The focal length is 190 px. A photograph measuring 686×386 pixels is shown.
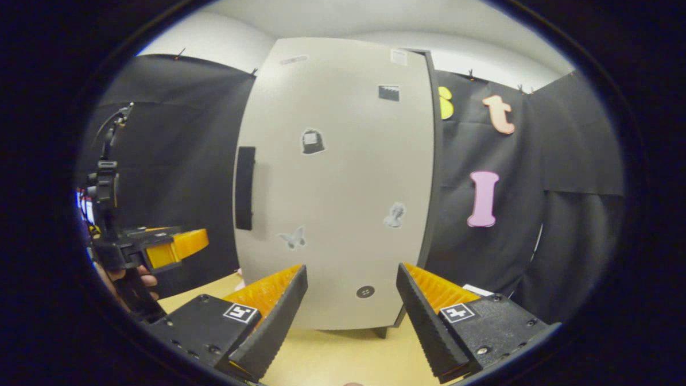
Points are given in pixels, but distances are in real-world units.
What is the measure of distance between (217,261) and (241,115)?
0.922 m

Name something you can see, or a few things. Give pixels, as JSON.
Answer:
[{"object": "door", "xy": [336, 203]}]

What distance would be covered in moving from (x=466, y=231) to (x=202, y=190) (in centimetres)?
120.6

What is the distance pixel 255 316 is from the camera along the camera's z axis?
2.46 inches

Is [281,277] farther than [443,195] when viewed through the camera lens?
No

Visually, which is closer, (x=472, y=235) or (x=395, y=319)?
(x=395, y=319)

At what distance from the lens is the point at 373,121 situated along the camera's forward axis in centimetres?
26.2

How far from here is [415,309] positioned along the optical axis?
89 millimetres

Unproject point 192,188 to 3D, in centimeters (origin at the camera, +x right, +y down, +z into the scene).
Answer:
(-71.6, -3.1, 65.1)

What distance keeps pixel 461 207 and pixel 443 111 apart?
1.775ft

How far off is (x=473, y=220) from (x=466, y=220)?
1.38 inches

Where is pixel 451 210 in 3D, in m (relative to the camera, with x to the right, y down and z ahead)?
(0.431, 0.078, 0.635)

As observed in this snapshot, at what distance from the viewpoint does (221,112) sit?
2.334 ft

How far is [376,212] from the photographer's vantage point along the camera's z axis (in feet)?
0.916

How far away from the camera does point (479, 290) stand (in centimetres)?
42.1

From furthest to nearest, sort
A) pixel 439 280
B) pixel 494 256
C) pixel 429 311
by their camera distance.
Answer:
1. pixel 494 256
2. pixel 439 280
3. pixel 429 311

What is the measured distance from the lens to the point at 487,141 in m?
0.647

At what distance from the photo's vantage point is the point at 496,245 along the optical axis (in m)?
0.558
